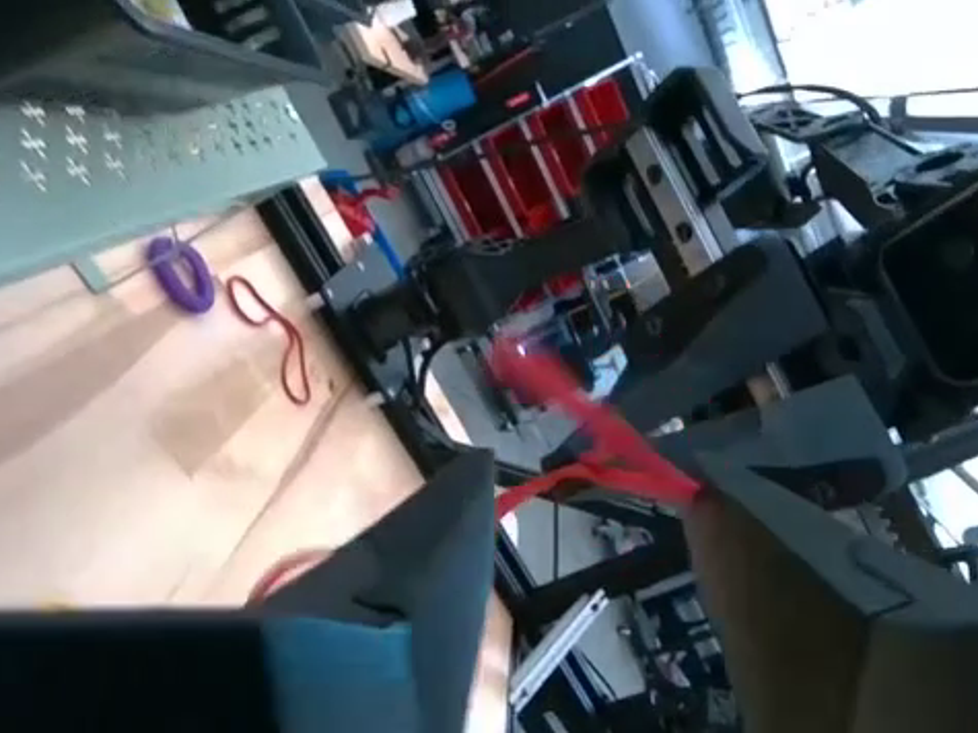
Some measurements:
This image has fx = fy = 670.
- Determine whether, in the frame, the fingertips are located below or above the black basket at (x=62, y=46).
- Below.
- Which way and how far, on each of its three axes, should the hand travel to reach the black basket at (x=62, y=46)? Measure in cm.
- 10.5 cm to the left; 7.1 cm up; 5.1 cm forward.
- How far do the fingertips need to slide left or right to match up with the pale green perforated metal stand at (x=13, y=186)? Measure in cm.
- 12.8 cm to the left.
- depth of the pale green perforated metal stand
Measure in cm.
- Around 14.9 cm.
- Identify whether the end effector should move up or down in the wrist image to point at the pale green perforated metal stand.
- Up.
